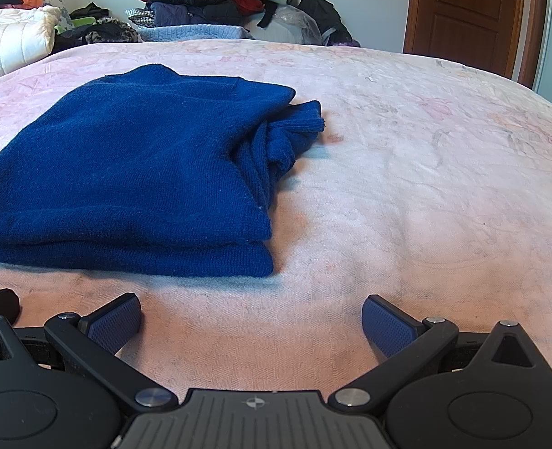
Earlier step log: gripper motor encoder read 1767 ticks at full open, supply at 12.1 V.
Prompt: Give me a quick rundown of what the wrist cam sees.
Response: A folded dark blue cloth lies on a pale, pinkish patterned fabric surface, left of center. The gripper's two dark fingers with bluish pads are open at the bottom of the frame. Behind, there's a pile of clothes and bags along the far edge and a brown door at the top right.

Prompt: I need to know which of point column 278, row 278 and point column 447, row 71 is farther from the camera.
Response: Point column 447, row 71 is the more distant one.

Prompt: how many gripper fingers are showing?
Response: Two gripper fingers are showing.

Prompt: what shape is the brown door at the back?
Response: Rectangular, upright panel

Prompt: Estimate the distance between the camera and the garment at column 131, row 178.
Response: Its depth is about 17.2 centimetres.

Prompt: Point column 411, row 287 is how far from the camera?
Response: 16.7 centimetres.

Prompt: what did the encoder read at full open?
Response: It read 1767 ticks at full open.

